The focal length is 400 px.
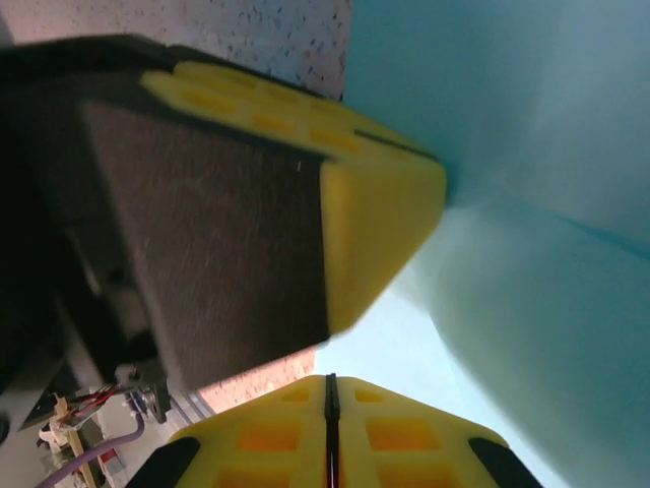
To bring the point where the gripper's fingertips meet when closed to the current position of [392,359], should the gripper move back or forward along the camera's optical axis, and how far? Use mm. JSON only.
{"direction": "forward", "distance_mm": 32}

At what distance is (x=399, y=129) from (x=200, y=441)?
80 mm

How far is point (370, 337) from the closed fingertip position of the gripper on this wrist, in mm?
39

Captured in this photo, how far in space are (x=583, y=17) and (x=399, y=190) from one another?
0.137 ft

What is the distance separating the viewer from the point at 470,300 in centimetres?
9.9

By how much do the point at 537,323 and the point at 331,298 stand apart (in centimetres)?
4.9

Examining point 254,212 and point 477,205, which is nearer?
point 254,212

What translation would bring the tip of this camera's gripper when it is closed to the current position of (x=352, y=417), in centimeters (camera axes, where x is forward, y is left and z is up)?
(-2.5, -0.3, 0.6)

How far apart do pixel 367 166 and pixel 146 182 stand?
0.111 feet

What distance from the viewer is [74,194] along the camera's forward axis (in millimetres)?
62

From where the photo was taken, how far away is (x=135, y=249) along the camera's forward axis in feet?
0.206

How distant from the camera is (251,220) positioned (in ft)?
0.204

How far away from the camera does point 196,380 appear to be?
7.8 cm

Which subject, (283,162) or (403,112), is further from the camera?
(403,112)

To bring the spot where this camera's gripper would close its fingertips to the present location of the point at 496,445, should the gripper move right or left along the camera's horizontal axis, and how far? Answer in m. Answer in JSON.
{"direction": "right", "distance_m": 0.024}

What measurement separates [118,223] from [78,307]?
0.088ft

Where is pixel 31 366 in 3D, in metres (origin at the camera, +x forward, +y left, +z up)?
(0.071, 0.053, -0.021)

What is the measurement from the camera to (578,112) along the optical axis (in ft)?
0.232

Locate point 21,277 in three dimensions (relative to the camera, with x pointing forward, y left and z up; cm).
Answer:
(6.7, 5.2, -0.5)

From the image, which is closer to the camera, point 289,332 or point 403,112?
point 289,332

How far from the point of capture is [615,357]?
0.078m

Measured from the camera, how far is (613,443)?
8.3cm

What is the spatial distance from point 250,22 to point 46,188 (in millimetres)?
94

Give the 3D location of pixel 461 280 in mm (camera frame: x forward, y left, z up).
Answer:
(99, -34, -8)

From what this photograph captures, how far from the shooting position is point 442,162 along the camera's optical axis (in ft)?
0.305
